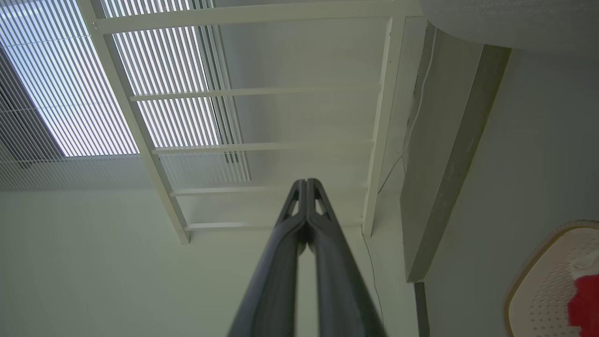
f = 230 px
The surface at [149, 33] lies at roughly 72.7 centimeters from the camera.
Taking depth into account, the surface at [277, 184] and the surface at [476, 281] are 84.6 centimeters apart.
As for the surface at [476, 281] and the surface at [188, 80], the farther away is the surface at [188, 80].
